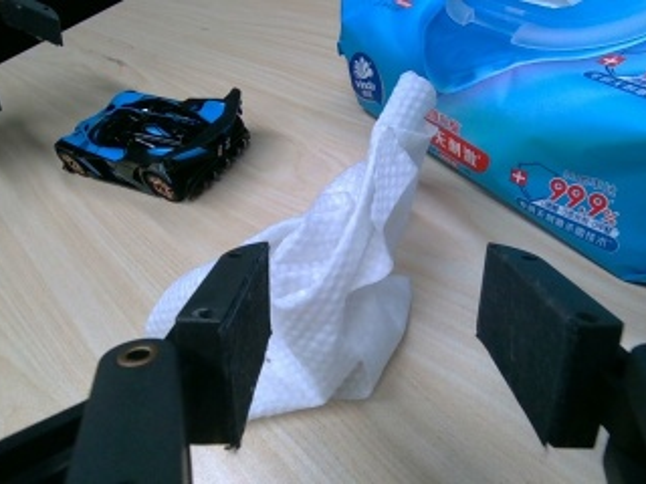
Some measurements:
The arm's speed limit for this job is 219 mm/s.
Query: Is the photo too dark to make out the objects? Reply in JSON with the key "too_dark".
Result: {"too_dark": false}
Query: Can you tell how far the surface at [501, 339] is from the camera? I need it in centimeters.
Result: 9.1 cm
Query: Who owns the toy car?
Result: Can't tell from the photo.
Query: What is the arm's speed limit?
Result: 219 mm/s
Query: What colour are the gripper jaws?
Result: The gripper jaws are black.
